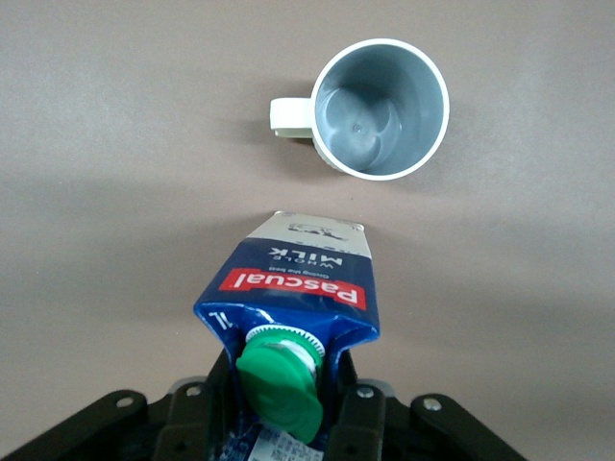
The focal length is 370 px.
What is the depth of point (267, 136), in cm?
31.2
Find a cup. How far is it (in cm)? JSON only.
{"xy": [375, 115], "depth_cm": 30.8}
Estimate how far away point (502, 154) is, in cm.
31.7
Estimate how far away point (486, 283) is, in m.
0.34
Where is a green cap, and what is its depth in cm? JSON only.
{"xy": [281, 362], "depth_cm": 11.5}
